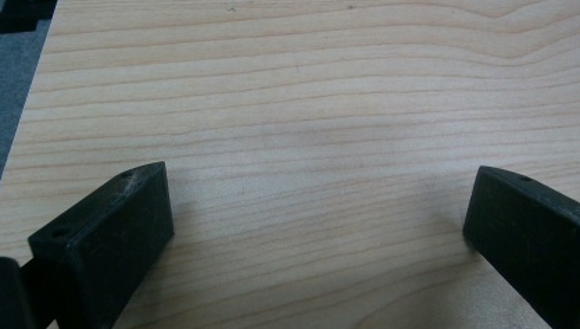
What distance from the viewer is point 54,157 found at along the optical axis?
0.110m

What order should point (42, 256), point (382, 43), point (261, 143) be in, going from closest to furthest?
point (42, 256), point (261, 143), point (382, 43)

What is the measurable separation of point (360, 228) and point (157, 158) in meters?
0.076

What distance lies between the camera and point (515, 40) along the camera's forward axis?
135mm

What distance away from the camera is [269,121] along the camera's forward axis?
0.384 feet

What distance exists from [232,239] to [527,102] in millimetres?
128

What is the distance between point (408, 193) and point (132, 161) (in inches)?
3.94

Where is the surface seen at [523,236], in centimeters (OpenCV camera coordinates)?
(5.1, 1.6, 6.5)

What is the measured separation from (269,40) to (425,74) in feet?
0.225

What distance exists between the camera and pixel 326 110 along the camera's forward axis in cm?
11.9

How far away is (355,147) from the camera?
0.370 ft

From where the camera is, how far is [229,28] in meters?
0.136

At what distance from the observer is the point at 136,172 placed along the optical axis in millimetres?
78

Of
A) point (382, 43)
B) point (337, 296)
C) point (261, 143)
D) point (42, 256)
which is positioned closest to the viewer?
point (42, 256)

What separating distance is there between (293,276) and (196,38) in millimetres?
109

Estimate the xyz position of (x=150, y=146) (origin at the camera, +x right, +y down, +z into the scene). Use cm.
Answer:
(-5.2, -0.7, 11.2)

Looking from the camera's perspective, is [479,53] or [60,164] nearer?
[60,164]

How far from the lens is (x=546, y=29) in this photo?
137mm

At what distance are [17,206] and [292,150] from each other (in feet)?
0.318

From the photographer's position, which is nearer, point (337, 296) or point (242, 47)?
point (337, 296)

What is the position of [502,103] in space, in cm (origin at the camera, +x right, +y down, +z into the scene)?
(8.6, -2.5, 12.1)

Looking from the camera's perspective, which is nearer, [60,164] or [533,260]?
[533,260]

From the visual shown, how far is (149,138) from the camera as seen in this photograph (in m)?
0.114
